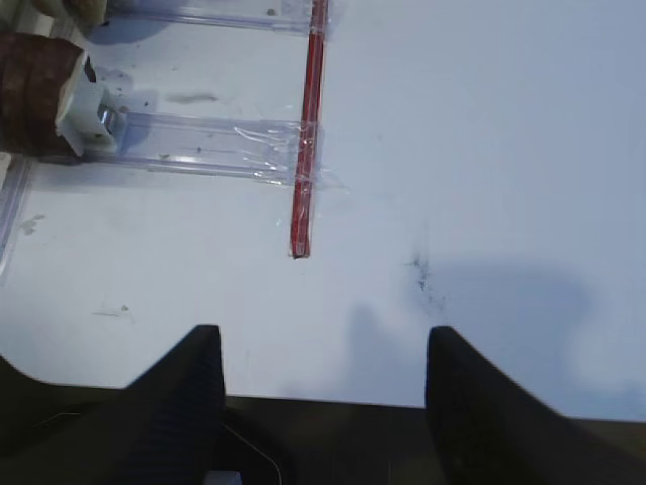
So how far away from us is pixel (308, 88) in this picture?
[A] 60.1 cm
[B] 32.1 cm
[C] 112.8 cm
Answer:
B
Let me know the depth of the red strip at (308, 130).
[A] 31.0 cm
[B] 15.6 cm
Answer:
A
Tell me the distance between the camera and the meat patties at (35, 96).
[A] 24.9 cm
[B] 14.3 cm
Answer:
A
